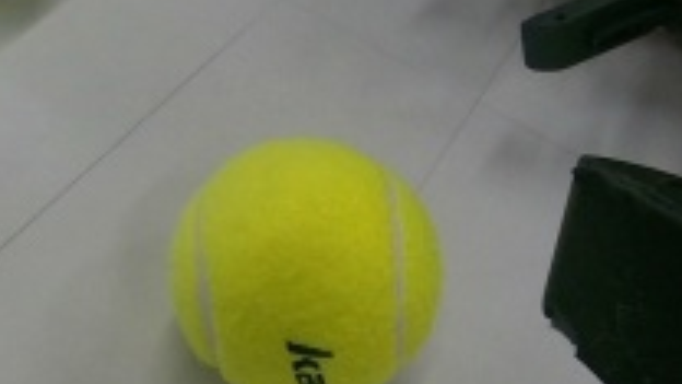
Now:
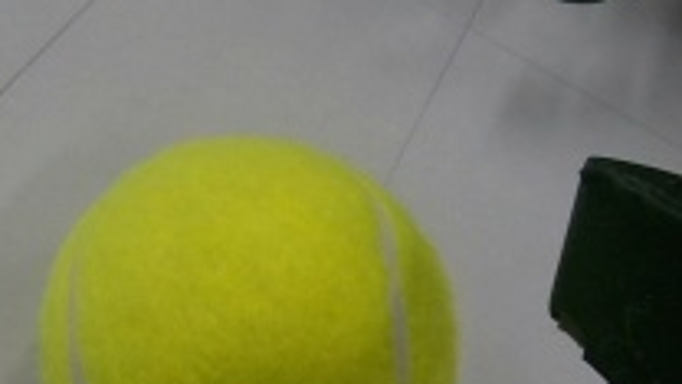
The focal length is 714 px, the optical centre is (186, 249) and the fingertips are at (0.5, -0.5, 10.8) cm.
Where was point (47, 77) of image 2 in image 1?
[161, 124]
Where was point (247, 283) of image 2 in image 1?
[306, 206]
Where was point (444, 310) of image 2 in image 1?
[431, 241]
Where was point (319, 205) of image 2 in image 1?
[350, 169]
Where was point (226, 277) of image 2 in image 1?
[293, 202]
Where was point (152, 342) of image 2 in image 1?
[249, 239]
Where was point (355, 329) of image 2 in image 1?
[370, 234]
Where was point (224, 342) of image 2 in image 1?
[292, 237]
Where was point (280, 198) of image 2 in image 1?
[326, 164]
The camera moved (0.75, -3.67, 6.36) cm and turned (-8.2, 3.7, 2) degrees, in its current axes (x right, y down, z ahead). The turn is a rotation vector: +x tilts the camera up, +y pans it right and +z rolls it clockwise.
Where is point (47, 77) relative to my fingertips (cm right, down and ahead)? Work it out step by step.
In image 1: (161, 124)
Lens distortion: small
Without the rotation = (161, 124) rotated by (8.2, -3.7, -2) degrees = (106, 16)
Shift in y = 16 - 77 = -61 px
Pixels from centre = 16 - 249 = -233 px
Depth = (focal length * move down - pixels from centre * move ahead) / shift = (714 * (-3.67) - (-233) * 6.36) / (-61) = (-2620.38 - (-1481.88)) / (-61) = -1138.5 / (-61) = 18.7 cm
Right of the camera = (x - centre x) * depth / focal length = (47 - 186) * 18.7 / 714 = -3.6 cm
Down from the camera = (y - centre y) * depth / focal length = (77 - 249) * 18.7 / 714 = -4.5 cm
Offset = (right, down, depth) - fingertips = (-3.6, -4.5, 18.7) - (0.5, -0.5, 10.8) = (-4.1, -4.0, 7.9) cm
Between the fingers? no
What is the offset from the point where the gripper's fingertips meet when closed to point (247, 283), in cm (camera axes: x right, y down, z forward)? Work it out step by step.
In image 1: (306, 206)
Lens distortion: small
Without the rotation = (306, 206) rotated by (8.2, -3.7, -2) degrees = (257, 99)
Shift in y = 99 - 283 = -184 px
Pixels from centre = 99 - 249 = -150 px
Depth = (focal length * move down - pixels from centre * move ahead) / shift = (714 * (-3.67) - (-150) * 6.36) / (-184) = (-2620.38 - (-954)) / (-184) = -1666.38 / (-184) = 9.1 cm
Right of the camera = (x - centre x) * depth / focal length = (247 - 186) * 9.1 / 714 = 0.8 cm
Down from the camera = (y - centre y) * depth / focal length = (283 - 249) * 9.1 / 714 = 0.4 cm
Offset = (right, down, depth) - fingertips = (0.8, 0.4, 9.1) - (0.5, -0.5, 10.8) = (0.3, 0.9, -1.7) cm
Between the fingers? yes
